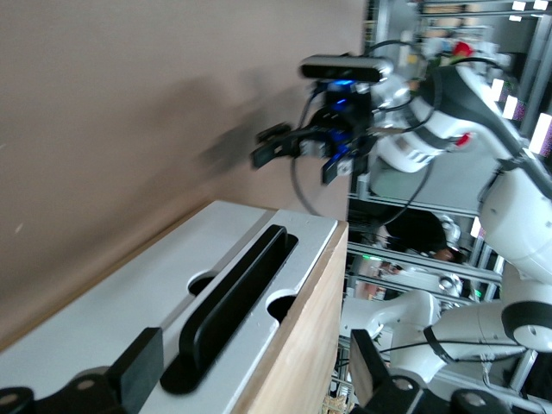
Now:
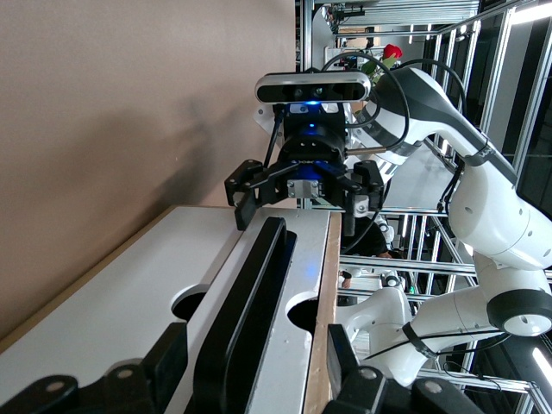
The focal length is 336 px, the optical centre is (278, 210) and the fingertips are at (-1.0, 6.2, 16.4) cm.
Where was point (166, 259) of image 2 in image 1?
[193, 247]
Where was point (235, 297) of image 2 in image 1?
[222, 286]
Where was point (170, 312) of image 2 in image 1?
[186, 290]
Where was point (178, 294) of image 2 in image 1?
[194, 277]
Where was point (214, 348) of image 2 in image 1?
[195, 322]
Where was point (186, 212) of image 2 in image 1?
[221, 206]
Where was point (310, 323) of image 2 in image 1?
[282, 314]
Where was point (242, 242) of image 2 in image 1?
[254, 240]
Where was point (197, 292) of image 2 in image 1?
[209, 276]
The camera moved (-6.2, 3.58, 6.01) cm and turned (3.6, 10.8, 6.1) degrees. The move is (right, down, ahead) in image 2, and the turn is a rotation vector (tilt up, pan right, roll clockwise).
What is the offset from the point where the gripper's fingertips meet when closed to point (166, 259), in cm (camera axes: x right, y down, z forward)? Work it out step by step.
Same point in image 1: (193, 247)
Lens distortion: small
Corrected for the turn = (193, 247) rotated by (-3.6, -10.8, -6.1) degrees = (126, 285)
Shift in x = 126 - 166 = -40 px
Pixels from centre = 126 - 278 = -152 px
Depth = (focal length * move right - pixels from centre * move ahead) / shift = (336 * (-6.2) - (-152) * 6.01) / (-40) = (-2083.2 - (-913.52)) / (-40) = -1169.68 / (-40) = 29.2 cm
Right of the camera = (x - centre x) * depth / focal length = (166 - 278) * 29.2 / 336 = -9.7 cm
Down from the camera = (y - centre y) * depth / focal length = (259 - 210) * 29.2 / 336 = 4.3 cm
From the fingertips = (right, down, depth) - fingertips = (-9.7, 4.3, 29.2) - (-1.0, 6.2, 16.4) = (-8.7, -1.9, 12.8) cm
Is that point where the fingertips would close? no
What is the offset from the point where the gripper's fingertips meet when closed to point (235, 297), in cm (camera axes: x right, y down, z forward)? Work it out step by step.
Same point in image 1: (222, 286)
Lens distortion: small
Corrected for the turn = (222, 286) rotated by (-3.6, -10.8, -6.1) degrees = (163, 322)
Shift in x = 163 - 235 = -72 px
Pixels from centre = 163 - 278 = -115 px
Depth = (focal length * move right - pixels from centre * move ahead) / shift = (336 * (-6.2) - (-115) * 6.01) / (-72) = (-2083.2 - (-691.15)) / (-72) = -1392.05 / (-72) = 19.3 cm
Right of the camera = (x - centre x) * depth / focal length = (235 - 278) * 19.3 / 336 = -2.5 cm
Down from the camera = (y - centre y) * depth / focal length = (297 - 210) * 19.3 / 336 = 5.0 cm
From the fingertips = (right, down, depth) - fingertips = (-2.5, 5.0, 19.3) - (-1.0, 6.2, 16.4) = (-1.5, -1.2, 2.9) cm
Is that point where the fingertips would close? no
